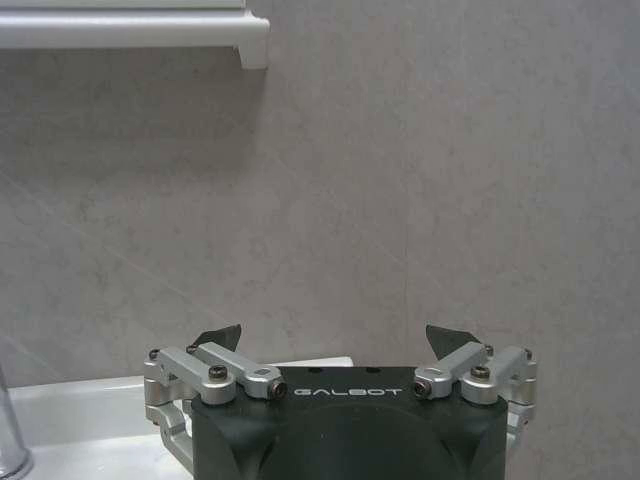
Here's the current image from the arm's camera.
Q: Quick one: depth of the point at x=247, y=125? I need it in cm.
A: 43.9 centimeters
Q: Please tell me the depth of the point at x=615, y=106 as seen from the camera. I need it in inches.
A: 19.1 inches
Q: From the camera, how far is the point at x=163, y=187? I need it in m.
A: 0.442 meters
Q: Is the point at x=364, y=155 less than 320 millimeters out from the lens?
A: no
